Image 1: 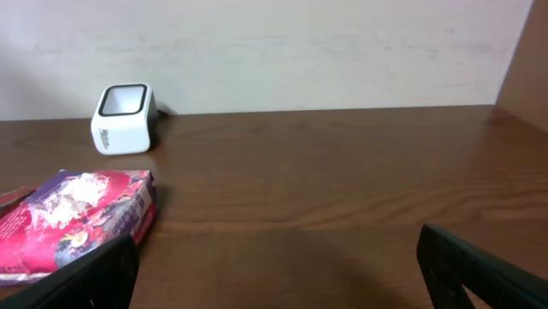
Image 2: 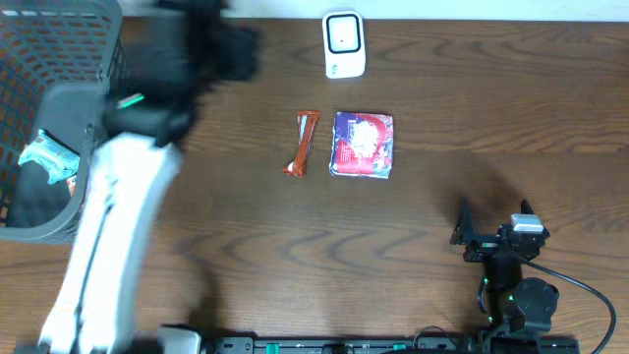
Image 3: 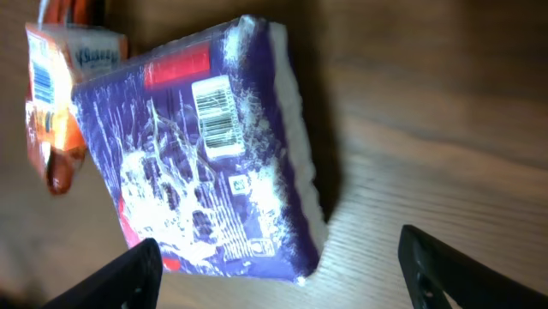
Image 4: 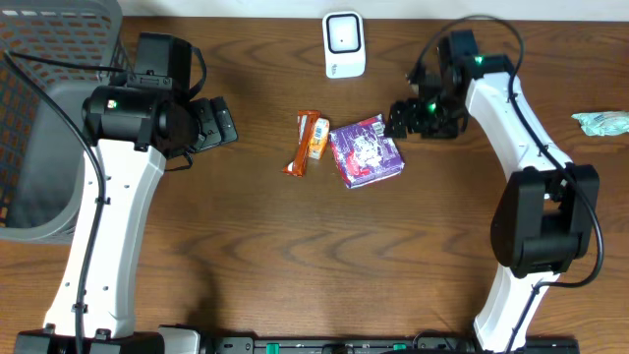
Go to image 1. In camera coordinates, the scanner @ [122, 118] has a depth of 44.6 centimeters.
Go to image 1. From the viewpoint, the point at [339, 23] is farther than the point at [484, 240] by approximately 23.1 centimeters.
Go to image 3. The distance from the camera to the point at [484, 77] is 12.5 centimeters.
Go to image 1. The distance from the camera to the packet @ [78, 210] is 26.8 centimeters.
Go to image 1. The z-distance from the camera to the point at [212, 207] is 35.4 centimeters.
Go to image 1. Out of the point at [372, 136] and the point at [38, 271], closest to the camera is the point at [38, 271].
